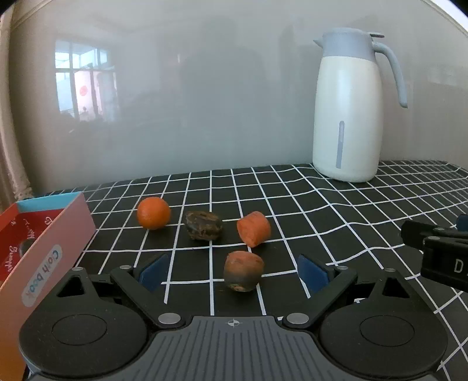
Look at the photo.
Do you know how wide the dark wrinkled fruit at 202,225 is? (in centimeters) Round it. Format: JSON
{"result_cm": 4}
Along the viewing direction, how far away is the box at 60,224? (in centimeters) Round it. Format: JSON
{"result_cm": 17}
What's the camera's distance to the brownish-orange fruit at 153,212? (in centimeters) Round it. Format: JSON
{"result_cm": 23}
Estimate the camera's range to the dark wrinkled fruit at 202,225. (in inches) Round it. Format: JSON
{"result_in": 8}
